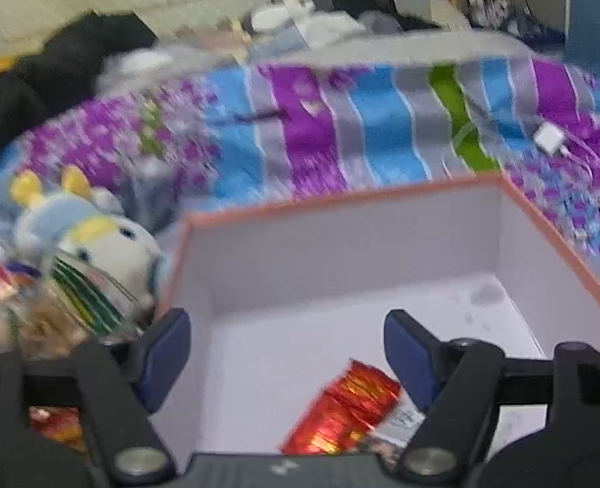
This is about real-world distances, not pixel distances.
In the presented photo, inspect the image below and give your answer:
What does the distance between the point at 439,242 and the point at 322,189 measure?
9.68 inches

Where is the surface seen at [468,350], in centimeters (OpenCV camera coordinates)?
(3.3, 2.2, 9.3)

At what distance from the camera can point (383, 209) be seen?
466 millimetres

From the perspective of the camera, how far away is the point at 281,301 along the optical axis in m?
0.511

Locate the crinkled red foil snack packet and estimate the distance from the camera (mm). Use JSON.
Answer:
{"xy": [343, 412], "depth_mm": 373}

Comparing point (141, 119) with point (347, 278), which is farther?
point (141, 119)

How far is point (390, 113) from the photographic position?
0.728m

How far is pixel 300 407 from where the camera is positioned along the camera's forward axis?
40.6 centimetres

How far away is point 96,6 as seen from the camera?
1.718 metres

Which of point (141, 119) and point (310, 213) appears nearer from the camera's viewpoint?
point (310, 213)

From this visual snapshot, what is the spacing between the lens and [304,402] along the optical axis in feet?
1.344

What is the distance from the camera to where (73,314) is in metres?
0.441

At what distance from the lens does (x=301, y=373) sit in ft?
1.442

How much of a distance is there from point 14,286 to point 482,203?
50.6 cm

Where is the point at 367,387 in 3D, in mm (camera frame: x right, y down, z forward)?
(54, 117, 386)

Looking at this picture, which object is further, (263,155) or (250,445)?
(263,155)

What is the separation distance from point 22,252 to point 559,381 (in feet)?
1.909

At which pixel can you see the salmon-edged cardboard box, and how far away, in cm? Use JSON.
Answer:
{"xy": [345, 278], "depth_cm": 50.3}

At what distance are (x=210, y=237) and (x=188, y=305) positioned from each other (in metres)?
0.077
